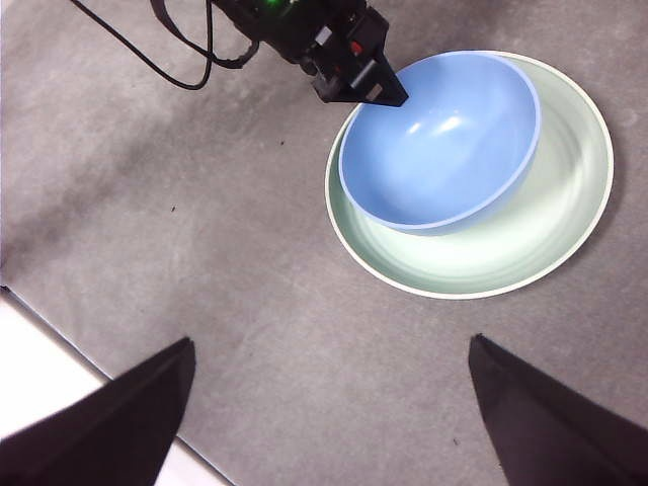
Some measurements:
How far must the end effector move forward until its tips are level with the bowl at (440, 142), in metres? 0.262 m
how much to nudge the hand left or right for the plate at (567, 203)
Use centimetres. 16.2 cm to the right
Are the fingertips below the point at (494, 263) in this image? yes
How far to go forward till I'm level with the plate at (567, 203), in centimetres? 20.0 cm
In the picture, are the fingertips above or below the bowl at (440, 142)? below
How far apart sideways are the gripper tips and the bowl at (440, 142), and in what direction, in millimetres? 86 mm to the right
